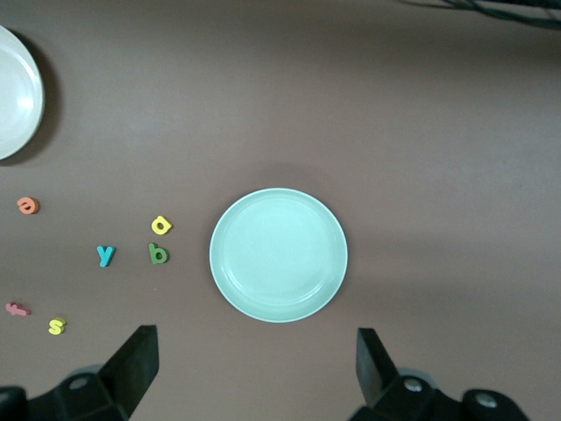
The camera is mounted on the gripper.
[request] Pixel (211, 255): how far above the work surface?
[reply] 2.6 cm
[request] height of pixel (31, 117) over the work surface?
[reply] 1.6 cm
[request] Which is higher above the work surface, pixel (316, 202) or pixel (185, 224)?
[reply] Pixel (316, 202)
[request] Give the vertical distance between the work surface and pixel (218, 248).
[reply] 1.9 cm
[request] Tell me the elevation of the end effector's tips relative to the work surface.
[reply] 34.8 cm
